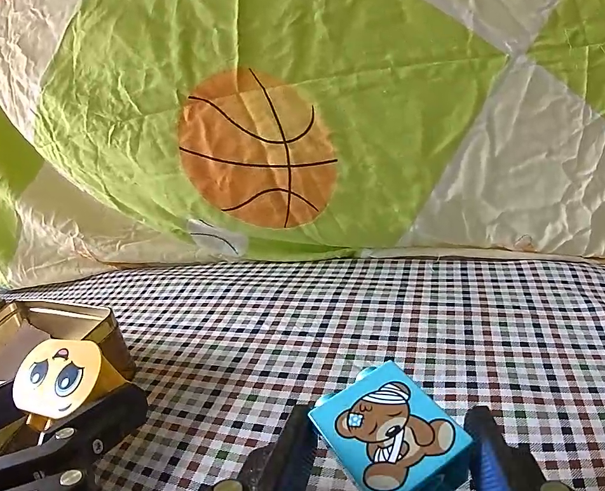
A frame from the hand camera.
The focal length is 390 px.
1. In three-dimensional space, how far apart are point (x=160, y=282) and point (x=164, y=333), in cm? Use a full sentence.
distance from point (x=160, y=282) to point (x=164, y=333) is roughly 11.2 centimeters
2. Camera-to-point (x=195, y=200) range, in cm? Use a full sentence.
The distance from the camera to point (x=195, y=200) comes out to 38.9 centimeters.
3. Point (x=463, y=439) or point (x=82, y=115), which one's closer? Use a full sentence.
From the camera's viewpoint, the closer of point (x=82, y=115) and point (x=463, y=439) is point (x=463, y=439).
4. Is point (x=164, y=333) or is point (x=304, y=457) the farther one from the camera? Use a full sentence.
Of the pair point (x=164, y=333) and point (x=304, y=457), the one farther out is point (x=164, y=333).
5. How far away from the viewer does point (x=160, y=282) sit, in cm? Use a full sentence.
The depth of point (x=160, y=282) is 42.5 centimeters.
